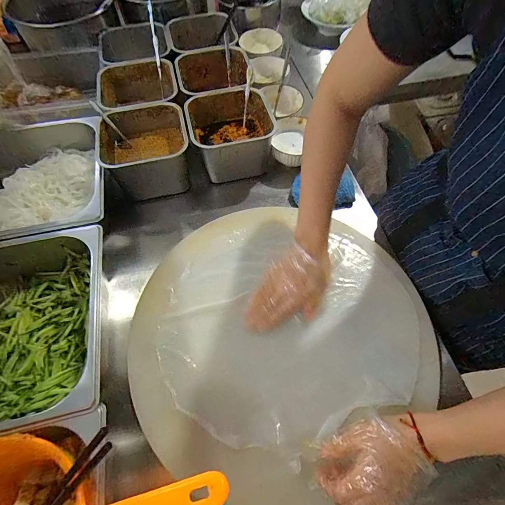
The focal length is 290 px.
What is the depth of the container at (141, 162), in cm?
56.9
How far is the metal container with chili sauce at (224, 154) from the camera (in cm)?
59.7
